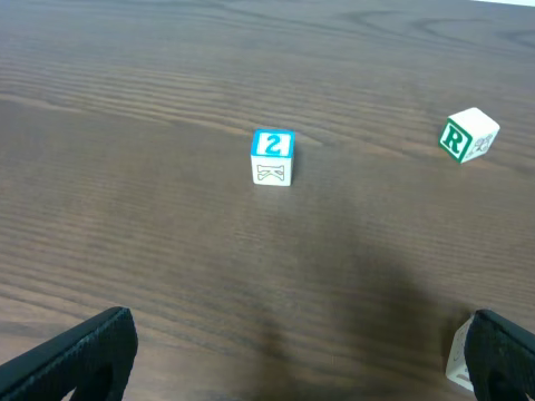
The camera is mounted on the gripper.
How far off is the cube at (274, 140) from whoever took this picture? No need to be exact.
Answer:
roughly 0.26 metres
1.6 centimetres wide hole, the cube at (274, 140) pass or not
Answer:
nope
